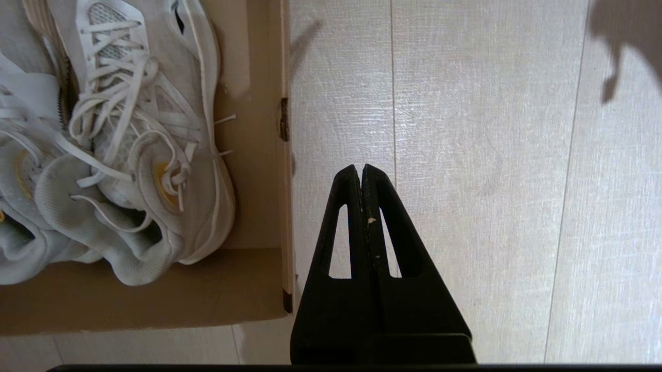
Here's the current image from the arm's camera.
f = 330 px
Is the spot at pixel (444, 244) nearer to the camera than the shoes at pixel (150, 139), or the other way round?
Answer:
That would be the shoes at pixel (150, 139).
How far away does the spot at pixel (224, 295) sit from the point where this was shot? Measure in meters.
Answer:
Close to 0.27 m.
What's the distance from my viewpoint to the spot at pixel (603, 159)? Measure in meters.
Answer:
0.37 m.
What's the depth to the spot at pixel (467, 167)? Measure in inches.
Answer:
Roughly 14 in.
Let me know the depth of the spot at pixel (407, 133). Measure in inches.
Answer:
I'd estimate 14 in.
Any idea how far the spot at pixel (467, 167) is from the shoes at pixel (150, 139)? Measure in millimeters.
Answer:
The distance is about 309 mm.
